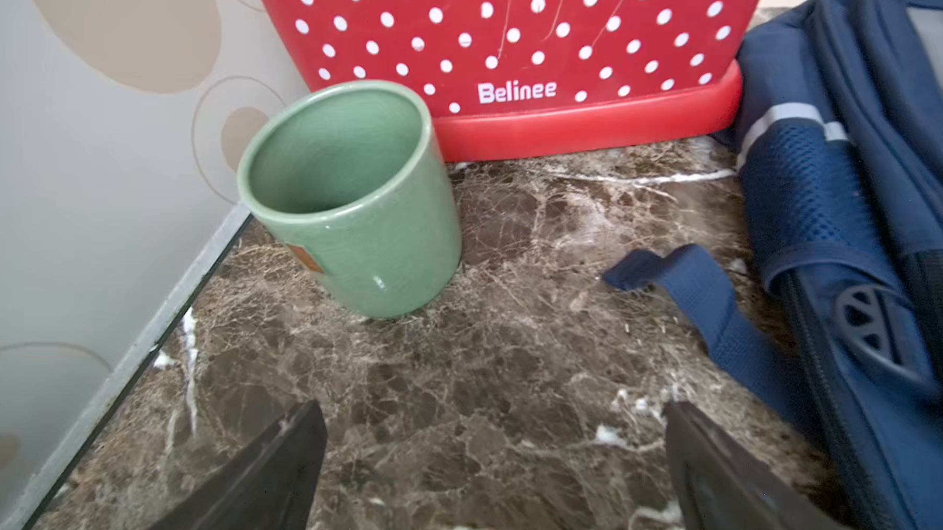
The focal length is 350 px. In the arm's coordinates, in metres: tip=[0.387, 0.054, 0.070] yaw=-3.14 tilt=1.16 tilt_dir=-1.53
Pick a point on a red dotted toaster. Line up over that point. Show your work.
Red dotted toaster: at (510, 13)
Going straight down, the gripper lands at: (506, 454)
Offset right in the image ≈ 0.012 m
Offset up in the image ≈ 0.154 m
Image right, in the arm's axes = (cos(yaw), sin(yaw)) = (cos(-3.14), sin(-3.14)) = (-1.000, -0.002)
Image up, in the arm's axes = (-sin(yaw), cos(yaw)) = (0.002, -1.000)
Move = offset right · image right + offset up · image up = 0.012 · (-1.000, -0.002) + 0.154 · (0.002, -1.000) = (-0.012, -0.154) m
New position = tip + move = (0.387, 0.054) + (-0.012, -0.154) = (0.375, -0.100) m
Distance to move = √((-0.012)² + (-0.154)²) = 0.154 m
Already lined up (within 0.02 m)? 0.154 ≥ 0.02, so no
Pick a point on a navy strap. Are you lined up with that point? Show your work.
Navy strap: at (694, 296)
Going straight down, the gripper lands at: (506, 454)
Offset right in the image ≈ 0.084 m
Offset up in the image ≈ 0.050 m
Image right, in the arm's axes = (cos(yaw), sin(yaw)) = (cos(-3.14), sin(-3.14)) = (-1.000, -0.002)
Image up, in the arm's axes = (-sin(yaw), cos(yaw)) = (0.002, -1.000)
Move = offset right · image right + offset up · image up = 0.084 · (-1.000, -0.002) + 0.050 · (0.002, -1.000) = (-0.084, -0.050) m
New position = tip + move = (0.387, 0.054) + (-0.084, -0.050) = (0.303, 0.004) m
Distance to move = √((-0.084)² + (-0.050)²) = 0.098 m
Lined up (within 0.02 m)? 0.098 ≥ 0.02, so no
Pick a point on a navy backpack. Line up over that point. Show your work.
Navy backpack: at (876, 209)
Going straight down, the gripper lands at: (506, 454)
Offset right in the image ≈ 0.167 m
Offset up in the image ≈ 0.079 m
Image right, in the arm's axes = (cos(yaw), sin(yaw)) = (cos(-3.14), sin(-3.14)) = (-1.000, -0.002)
Image up, in the arm's axes = (-sin(yaw), cos(yaw)) = (0.002, -1.000)
Move = offset right · image right + offset up · image up = 0.167 · (-1.000, -0.002) + 0.079 · (0.002, -1.000) = (-0.167, -0.079) m
New position = tip + move = (0.387, 0.054) + (-0.167, -0.079) = (0.220, -0.025) m
Distance to move = √((-0.167)² + (-0.079)²) = 0.185 m
Already lined up (within 0.02 m)? 0.185 ≥ 0.02, so no
